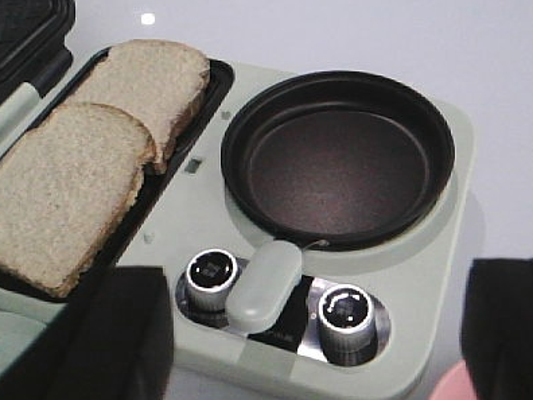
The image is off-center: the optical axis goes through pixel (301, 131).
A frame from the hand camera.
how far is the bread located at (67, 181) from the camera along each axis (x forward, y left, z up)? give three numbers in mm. (456, 160, -34)
